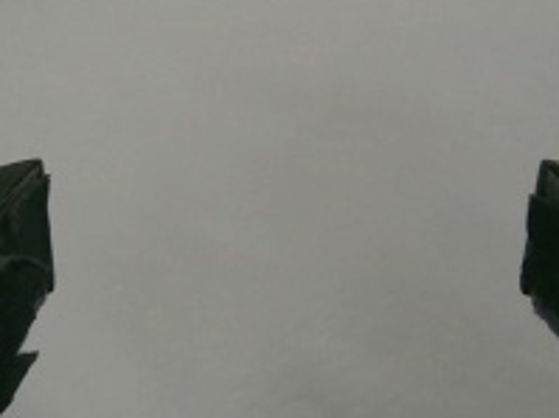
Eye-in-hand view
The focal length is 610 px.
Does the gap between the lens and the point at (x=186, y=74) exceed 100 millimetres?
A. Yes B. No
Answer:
A
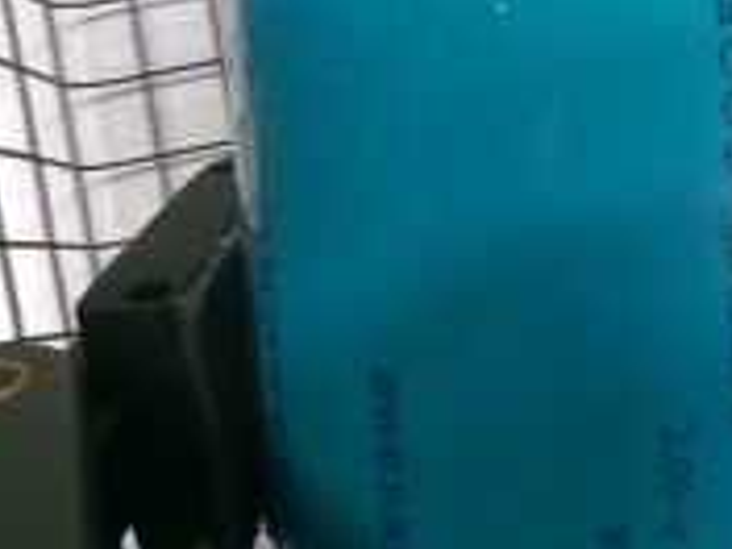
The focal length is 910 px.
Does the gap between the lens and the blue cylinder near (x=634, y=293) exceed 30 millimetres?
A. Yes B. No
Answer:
A
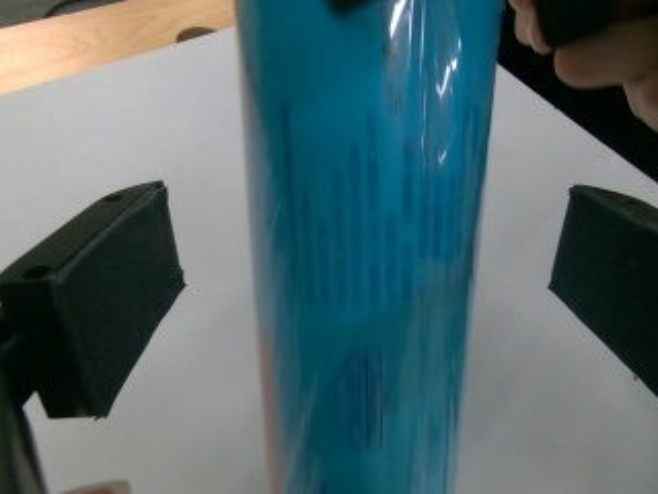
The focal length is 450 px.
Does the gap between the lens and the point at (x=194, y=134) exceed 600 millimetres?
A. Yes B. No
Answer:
B
